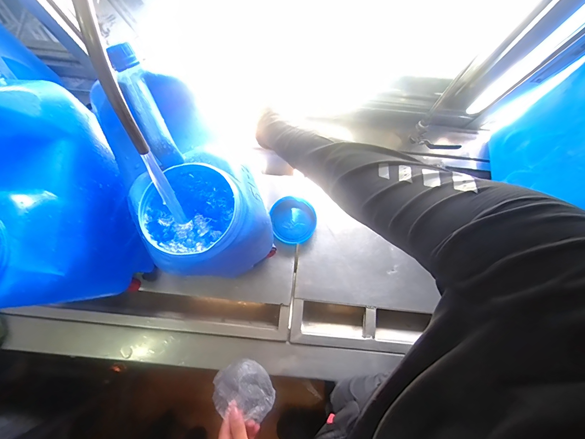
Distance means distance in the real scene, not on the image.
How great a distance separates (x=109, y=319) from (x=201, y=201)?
56.9 cm

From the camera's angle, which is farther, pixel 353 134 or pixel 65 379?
pixel 65 379

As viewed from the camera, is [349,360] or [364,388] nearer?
[364,388]

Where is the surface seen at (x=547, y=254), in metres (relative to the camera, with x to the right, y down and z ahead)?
(0.149, 0.020, 0.171)

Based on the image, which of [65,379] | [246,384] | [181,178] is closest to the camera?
[181,178]

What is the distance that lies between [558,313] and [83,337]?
2.915 ft

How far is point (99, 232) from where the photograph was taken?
19.26 inches

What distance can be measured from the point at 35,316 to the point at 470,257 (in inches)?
35.93

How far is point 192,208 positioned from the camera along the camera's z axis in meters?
0.364

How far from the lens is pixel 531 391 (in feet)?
0.535

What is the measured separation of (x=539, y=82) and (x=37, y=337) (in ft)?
4.368

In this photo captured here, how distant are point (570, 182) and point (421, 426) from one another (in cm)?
58.2

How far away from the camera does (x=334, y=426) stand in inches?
20.66

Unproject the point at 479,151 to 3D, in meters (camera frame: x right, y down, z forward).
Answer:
(0.546, -0.198, 0.851)

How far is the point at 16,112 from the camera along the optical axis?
376 mm

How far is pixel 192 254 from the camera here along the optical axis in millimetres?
336

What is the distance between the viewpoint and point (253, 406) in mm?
510

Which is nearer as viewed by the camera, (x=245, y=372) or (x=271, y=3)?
(x=245, y=372)

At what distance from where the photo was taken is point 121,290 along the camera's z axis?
23.74 inches

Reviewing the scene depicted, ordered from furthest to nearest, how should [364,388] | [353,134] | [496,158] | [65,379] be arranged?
[65,379] → [353,134] → [496,158] → [364,388]

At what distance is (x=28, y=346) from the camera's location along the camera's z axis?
2.312ft

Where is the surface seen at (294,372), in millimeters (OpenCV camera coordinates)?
(4, 376, 715)

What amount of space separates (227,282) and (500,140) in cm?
82.0
